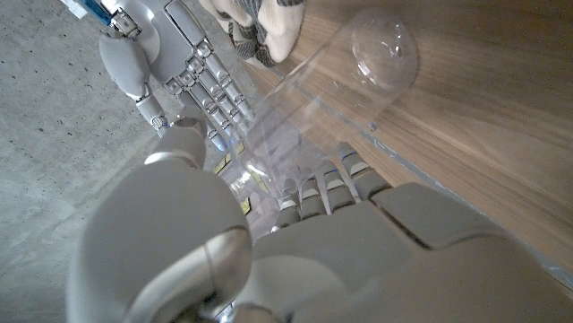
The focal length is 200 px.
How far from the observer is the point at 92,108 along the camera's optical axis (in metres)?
0.610

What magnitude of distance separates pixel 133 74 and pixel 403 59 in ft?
0.894

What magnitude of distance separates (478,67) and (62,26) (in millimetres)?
794

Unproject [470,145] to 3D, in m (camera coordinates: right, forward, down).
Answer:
(0.146, 0.155, -0.015)

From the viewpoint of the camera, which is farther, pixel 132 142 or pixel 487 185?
pixel 132 142

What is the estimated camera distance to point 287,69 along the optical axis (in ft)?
1.258

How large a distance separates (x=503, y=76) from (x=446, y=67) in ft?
0.097

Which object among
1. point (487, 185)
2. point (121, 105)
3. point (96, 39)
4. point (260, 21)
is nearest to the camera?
point (487, 185)

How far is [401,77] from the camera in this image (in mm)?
146

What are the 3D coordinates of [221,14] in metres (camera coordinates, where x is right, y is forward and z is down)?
(-0.087, 0.285, -0.199)

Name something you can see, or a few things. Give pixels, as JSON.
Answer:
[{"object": "bottle", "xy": [304, 108]}]

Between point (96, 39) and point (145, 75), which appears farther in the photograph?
point (96, 39)

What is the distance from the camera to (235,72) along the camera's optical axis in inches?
30.03

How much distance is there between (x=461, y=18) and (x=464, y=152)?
0.100 m

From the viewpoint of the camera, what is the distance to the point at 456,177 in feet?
0.626

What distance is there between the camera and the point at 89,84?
576mm

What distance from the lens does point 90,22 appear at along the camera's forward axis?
508 mm

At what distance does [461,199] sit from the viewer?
0.204 metres
